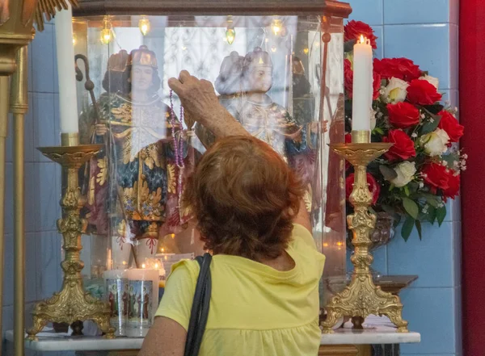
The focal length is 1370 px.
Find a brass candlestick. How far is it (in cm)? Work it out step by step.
Pixel: (71, 264)
Opposite edges: (71, 135), (74, 332)
Size in pixels = sqrt((74 - 71)**2 + (332 - 135)**2) = 197 px
True size ~ 46.3 cm
Depth = focal length * true size / size in pixels = 1370 * 46.3 / 197 = 322.0 cm
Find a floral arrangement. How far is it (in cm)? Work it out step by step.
Pixel: (411, 137)
Opposite edges: (369, 26), (420, 237)
Size in pixels = sqrt((420 - 369)**2 + (237 - 26)**2) = 217 px
True size ~ 63.1 cm
Depth = focal length * true size / size in pixels = 1370 * 63.1 / 217 = 398.4 cm
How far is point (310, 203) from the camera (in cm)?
340.9
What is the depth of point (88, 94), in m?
3.374
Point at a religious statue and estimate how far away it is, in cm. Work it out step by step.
Pixel: (136, 156)
Opposite edges: (136, 49), (145, 256)
Size in pixels = sqrt((145 - 136)**2 + (256 - 49)**2) = 207 px
True size ~ 50.6 cm
Depth = focal length * true size / size in pixels = 1370 * 50.6 / 207 = 334.9 cm
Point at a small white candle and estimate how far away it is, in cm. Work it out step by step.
Pixel: (65, 72)
Opposite edges: (64, 10), (69, 131)
Size in pixels = sqrt((69 - 64)**2 + (131 - 10)**2) = 121 px
True size ~ 28.2 cm
Depth = focal length * true size / size in pixels = 1370 * 28.2 / 121 = 319.3 cm
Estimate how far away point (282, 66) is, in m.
3.394
